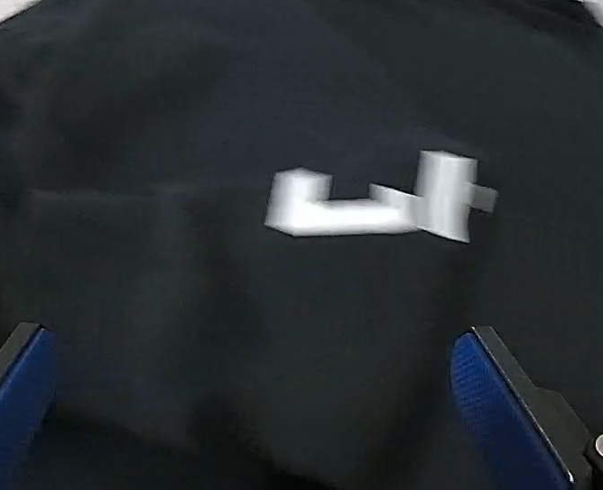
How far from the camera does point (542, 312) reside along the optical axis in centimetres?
24.6

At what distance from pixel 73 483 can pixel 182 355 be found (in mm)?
66

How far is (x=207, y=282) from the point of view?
231 millimetres

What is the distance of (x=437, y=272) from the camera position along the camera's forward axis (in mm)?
252

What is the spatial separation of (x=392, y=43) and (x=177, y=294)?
0.24 meters

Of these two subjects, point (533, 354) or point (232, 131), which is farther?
point (232, 131)

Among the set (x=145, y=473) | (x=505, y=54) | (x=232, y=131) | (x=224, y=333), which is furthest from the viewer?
(x=505, y=54)

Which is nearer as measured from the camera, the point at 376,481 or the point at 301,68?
the point at 376,481

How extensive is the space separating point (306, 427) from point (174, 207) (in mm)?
116

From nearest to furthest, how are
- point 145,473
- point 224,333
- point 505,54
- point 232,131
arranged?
point 145,473 → point 224,333 → point 232,131 → point 505,54

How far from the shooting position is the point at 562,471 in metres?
0.07

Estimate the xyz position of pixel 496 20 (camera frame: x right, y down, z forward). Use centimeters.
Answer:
(16.4, -17.9, 41.1)

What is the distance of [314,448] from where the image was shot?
0.20m

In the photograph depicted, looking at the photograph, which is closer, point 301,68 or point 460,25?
point 301,68

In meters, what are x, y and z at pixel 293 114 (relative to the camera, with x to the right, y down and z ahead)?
(-0.004, -0.072, 0.301)

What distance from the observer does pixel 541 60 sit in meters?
0.39

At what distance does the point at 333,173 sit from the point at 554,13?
30.8 cm

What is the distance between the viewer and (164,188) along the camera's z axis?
0.841 ft

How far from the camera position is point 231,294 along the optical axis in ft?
0.75

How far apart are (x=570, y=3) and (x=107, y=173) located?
427mm

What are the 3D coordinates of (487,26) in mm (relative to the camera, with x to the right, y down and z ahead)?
(150, -169, 401)

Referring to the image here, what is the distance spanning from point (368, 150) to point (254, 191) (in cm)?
6.9

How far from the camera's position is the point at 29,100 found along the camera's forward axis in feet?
0.84
